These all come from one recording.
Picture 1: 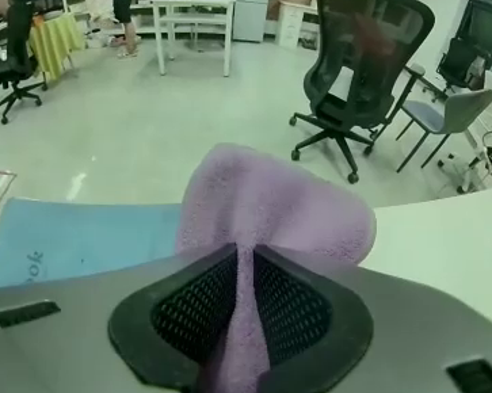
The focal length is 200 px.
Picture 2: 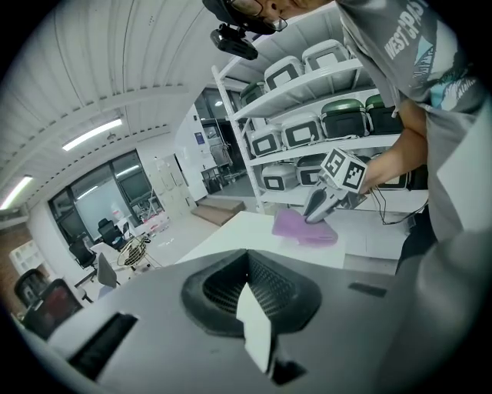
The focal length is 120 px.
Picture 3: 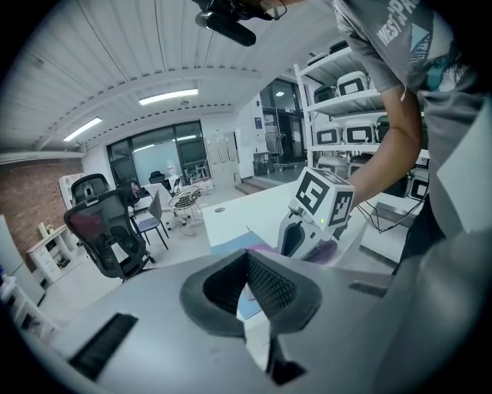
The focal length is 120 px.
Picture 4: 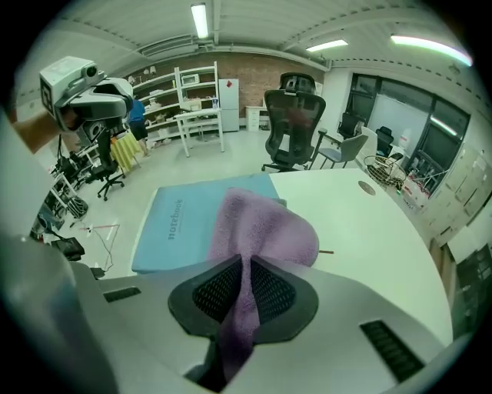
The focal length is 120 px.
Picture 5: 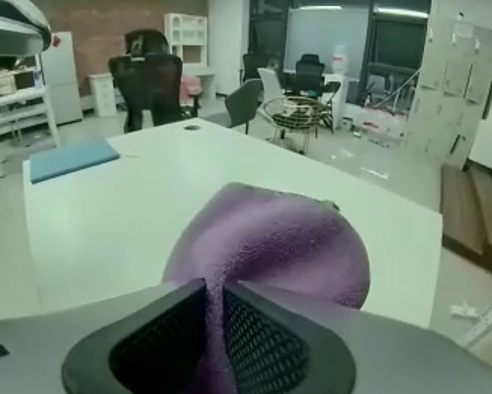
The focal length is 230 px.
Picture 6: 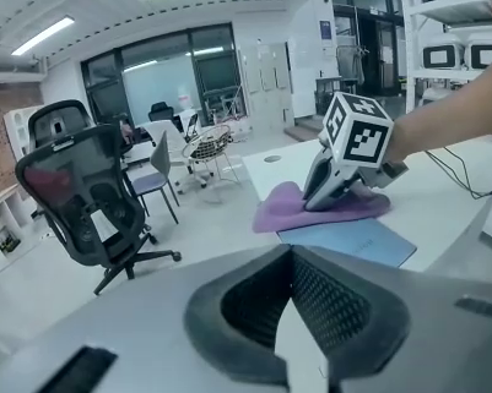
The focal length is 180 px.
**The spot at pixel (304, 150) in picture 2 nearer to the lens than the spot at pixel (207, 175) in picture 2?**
Yes

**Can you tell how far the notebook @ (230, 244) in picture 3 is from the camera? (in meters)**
0.33m

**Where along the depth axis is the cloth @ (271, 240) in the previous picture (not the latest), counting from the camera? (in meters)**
0.12m

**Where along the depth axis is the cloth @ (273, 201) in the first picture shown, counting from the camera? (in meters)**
0.13m

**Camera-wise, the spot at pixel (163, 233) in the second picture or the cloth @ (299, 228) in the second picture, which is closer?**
The cloth @ (299, 228) in the second picture

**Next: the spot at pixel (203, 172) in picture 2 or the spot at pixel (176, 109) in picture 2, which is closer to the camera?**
The spot at pixel (176, 109) in picture 2

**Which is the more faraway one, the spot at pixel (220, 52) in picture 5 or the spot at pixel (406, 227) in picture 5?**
The spot at pixel (220, 52) in picture 5

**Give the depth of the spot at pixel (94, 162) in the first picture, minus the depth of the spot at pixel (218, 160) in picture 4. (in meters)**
-0.82m

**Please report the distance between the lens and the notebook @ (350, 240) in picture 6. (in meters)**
0.25m

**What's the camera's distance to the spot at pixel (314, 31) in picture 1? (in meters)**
2.83m

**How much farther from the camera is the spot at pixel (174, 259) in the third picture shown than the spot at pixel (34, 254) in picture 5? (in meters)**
1.00m

